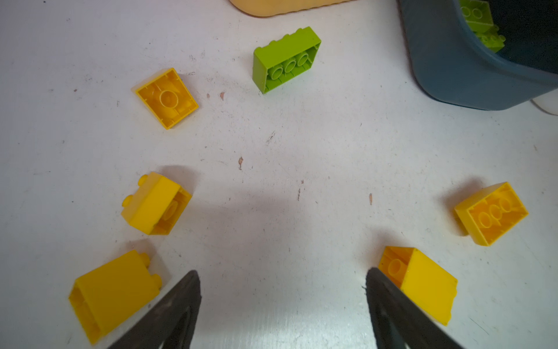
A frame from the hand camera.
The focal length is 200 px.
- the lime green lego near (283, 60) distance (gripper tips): 15.8 centimeters
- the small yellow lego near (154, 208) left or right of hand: left
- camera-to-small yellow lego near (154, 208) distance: 11.8 centimeters
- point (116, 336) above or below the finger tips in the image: below
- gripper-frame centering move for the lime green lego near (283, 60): right 0.5 centimeters, up 9.2 centimeters
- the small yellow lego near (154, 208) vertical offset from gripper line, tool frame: up 1.6 centimeters
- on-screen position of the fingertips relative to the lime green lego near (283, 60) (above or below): below
